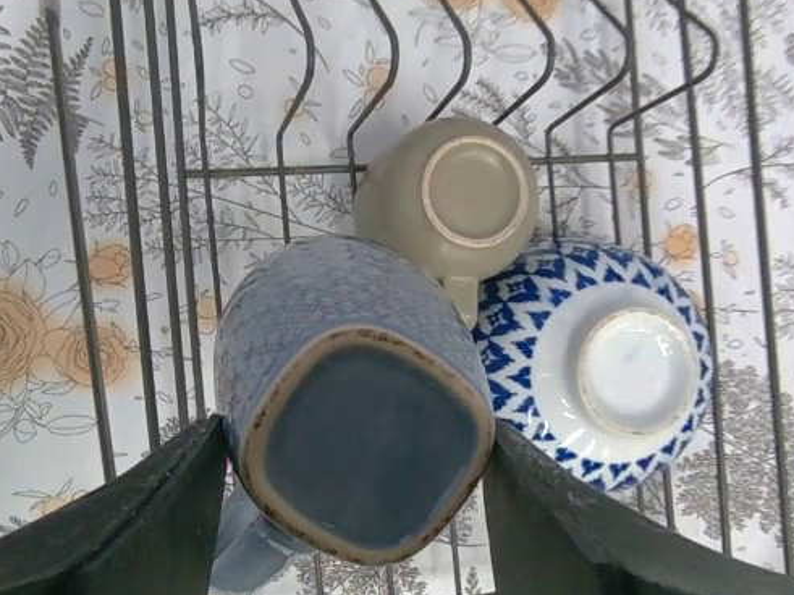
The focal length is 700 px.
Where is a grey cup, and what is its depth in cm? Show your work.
Position in the image: (348, 372)
Opposite edges: (229, 435), (481, 362)
Size in pixels = sqrt((481 - 229)^2 + (435 - 362)^2) = 262 px
True size ≈ 4.9 cm
Distance from the camera = focal length * true size / size in pixels = 700 * 4.9 / 262 = 13.1 cm
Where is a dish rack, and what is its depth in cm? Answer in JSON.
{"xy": [186, 99], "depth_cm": 30.3}
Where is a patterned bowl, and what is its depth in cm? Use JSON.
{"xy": [591, 333], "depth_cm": 25.3}
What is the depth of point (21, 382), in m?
0.29
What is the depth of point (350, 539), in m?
0.13
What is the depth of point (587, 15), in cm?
34.0
